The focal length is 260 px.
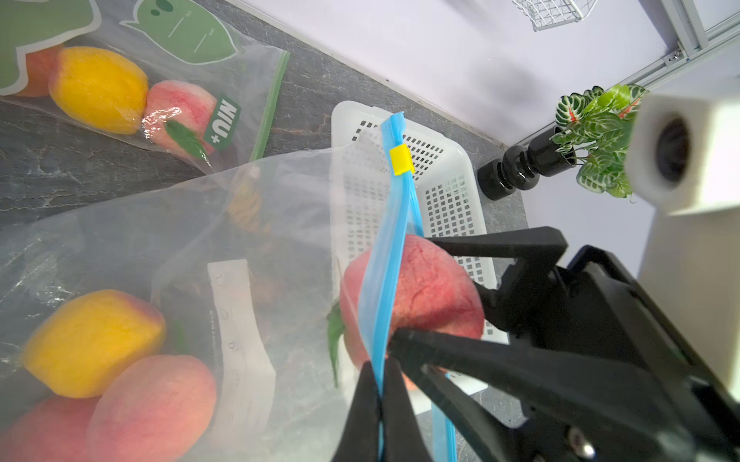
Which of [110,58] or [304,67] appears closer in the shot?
[110,58]

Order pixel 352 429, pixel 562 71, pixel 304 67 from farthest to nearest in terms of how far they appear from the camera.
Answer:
pixel 562 71
pixel 304 67
pixel 352 429

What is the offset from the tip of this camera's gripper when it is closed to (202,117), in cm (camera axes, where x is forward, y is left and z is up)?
(17.7, 17.9, 15.9)

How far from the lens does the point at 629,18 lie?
1.646 feet

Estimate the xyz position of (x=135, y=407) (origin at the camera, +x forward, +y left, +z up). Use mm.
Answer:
(173, 159, -112)

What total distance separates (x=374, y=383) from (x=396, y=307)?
0.031 metres

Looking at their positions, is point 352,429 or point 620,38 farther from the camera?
point 620,38

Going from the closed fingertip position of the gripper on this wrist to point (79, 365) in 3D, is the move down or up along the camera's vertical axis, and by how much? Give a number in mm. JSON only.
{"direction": "down", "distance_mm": 38}

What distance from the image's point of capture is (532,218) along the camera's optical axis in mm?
734

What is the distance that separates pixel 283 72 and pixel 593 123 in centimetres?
51.5

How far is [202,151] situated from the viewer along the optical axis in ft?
0.902

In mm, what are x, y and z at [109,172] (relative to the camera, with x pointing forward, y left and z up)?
(271, 276, 54)

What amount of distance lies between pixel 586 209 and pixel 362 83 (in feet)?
1.987

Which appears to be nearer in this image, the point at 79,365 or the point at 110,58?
the point at 79,365

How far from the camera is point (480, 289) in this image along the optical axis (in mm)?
157

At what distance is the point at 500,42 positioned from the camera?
1.747 feet

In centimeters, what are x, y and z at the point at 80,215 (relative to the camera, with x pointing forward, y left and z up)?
(25.0, 28.2, 1.1)

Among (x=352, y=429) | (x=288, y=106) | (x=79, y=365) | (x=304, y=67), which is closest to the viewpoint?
(x=352, y=429)

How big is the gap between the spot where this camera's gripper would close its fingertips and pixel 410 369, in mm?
14

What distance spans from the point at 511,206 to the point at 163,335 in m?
0.749

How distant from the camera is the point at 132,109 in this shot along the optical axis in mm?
250

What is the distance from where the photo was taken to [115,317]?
7.75 inches

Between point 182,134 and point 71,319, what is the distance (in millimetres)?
173

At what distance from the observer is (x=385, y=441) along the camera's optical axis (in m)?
0.066

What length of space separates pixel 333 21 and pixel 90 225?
472mm

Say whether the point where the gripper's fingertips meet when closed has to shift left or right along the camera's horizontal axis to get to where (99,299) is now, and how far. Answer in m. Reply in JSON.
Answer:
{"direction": "left", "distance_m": 0.212}

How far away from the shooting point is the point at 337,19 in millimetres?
481
